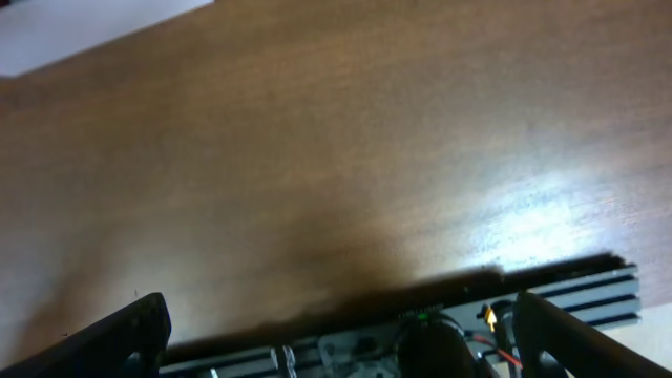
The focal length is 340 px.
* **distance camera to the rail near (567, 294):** 12.2 in.
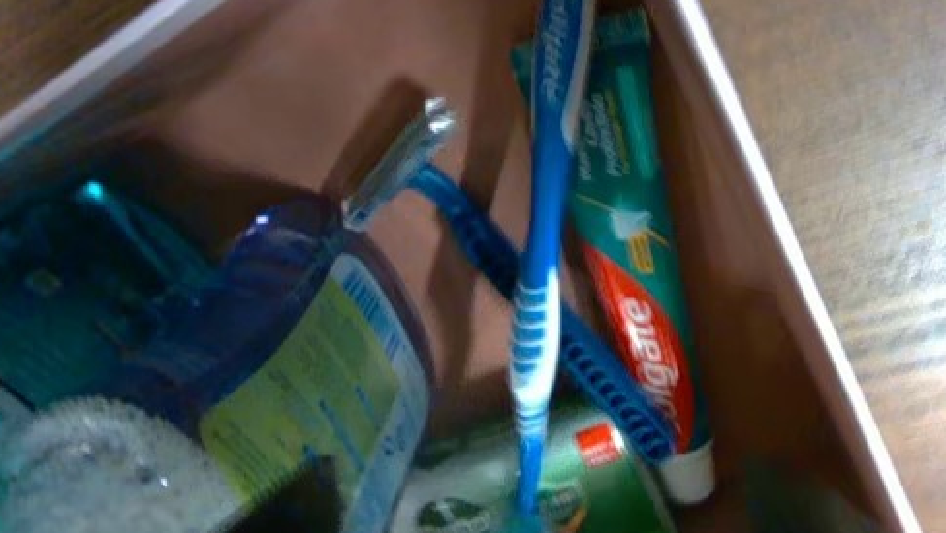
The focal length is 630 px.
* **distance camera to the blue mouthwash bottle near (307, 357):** 5.4 in.
